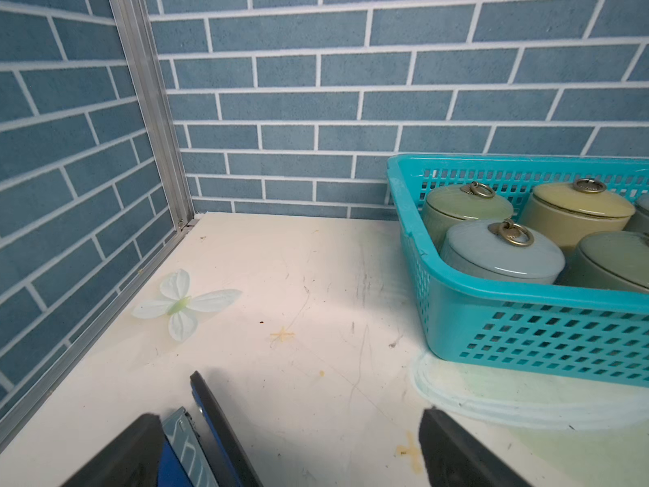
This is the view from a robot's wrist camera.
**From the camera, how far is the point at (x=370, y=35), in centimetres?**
38.1

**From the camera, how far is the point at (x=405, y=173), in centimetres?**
37.8

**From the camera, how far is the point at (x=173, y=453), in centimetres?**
16.3

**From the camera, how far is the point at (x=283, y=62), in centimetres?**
39.8

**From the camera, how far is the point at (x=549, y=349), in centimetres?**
21.8

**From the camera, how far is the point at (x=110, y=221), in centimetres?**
34.5

